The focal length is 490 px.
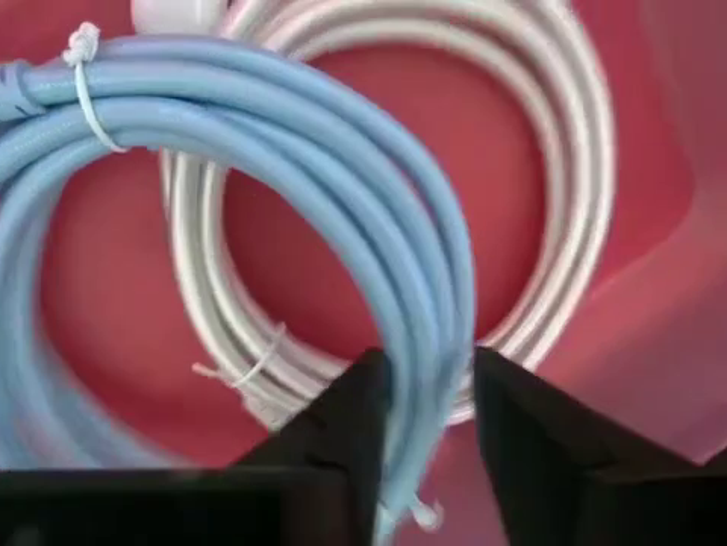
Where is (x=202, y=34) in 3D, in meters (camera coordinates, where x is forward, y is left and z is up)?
(0.114, 0.037, 0.055)

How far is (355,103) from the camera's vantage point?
10.2 cm

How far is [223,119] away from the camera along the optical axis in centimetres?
10.1

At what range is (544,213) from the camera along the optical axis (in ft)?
0.523

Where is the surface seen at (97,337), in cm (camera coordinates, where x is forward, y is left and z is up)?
(15.2, 8.1, -2.0)

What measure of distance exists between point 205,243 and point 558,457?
0.327 ft

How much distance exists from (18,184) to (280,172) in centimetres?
6.0

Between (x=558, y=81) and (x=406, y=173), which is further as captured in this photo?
(x=558, y=81)

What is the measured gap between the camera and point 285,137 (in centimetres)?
10.1

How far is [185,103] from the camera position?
101mm

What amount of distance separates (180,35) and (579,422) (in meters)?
0.104

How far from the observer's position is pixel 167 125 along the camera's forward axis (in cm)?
10.1

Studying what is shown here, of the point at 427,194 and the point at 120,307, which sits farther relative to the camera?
the point at 120,307

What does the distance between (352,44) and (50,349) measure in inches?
4.79

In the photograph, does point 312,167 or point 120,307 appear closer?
point 312,167

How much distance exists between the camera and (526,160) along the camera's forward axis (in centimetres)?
15.2

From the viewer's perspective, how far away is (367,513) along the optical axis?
0.074m

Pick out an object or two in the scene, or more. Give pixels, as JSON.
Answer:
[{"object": "strands", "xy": [433, 342]}, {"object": "light blue coiled cable", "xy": [271, 105]}, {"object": "white coiled cable", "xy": [558, 197]}]
